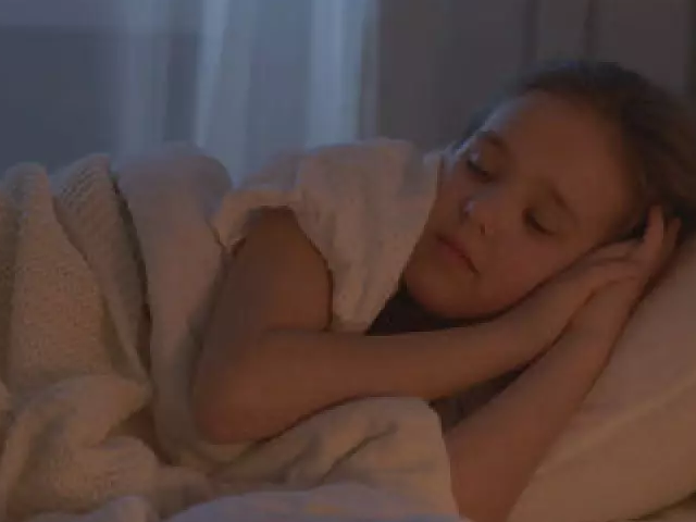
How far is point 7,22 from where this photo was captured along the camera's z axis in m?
2.02

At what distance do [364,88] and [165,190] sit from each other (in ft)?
3.12

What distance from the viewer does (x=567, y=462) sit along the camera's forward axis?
41.7 inches

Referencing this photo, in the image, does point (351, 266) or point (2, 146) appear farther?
point (2, 146)

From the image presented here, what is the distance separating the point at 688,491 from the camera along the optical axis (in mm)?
1092

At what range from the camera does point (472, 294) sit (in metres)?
1.13

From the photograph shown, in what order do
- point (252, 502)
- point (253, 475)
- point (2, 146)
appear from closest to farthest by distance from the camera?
1. point (252, 502)
2. point (253, 475)
3. point (2, 146)

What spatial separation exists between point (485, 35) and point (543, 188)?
1.03m

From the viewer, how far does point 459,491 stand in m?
1.01

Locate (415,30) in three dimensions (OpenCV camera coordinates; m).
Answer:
(0.10, -0.34, 2.06)

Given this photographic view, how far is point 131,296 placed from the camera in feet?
3.58

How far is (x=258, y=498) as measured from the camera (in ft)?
2.80

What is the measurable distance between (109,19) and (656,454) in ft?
4.00

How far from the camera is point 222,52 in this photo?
2.01m

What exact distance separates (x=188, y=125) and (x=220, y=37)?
0.45ft

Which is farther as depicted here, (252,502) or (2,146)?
(2,146)

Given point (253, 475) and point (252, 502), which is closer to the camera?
point (252, 502)

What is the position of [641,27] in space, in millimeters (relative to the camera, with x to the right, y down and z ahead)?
(449, -358, 2131)

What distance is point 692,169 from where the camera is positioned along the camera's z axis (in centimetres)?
115

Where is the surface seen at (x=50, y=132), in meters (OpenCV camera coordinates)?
(-0.43, -0.19, 2.04)

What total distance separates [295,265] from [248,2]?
1.02 meters

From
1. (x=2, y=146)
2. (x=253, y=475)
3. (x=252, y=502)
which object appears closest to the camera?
(x=252, y=502)

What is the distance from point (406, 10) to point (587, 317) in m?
1.04
